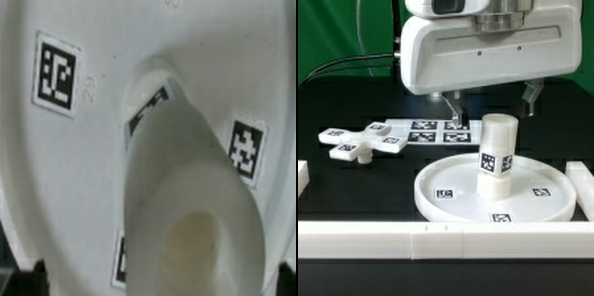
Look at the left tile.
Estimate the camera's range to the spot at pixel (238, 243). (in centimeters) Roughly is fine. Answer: Maybe 8cm.
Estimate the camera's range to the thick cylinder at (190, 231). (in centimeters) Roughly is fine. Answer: Maybe 9cm.
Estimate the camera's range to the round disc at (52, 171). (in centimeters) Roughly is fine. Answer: Maybe 17cm.
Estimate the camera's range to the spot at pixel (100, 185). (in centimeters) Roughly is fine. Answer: Maybe 18cm.
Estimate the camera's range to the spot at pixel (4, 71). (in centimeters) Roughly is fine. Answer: Maybe 16cm.
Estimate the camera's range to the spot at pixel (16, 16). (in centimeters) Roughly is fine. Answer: Maybe 16cm.
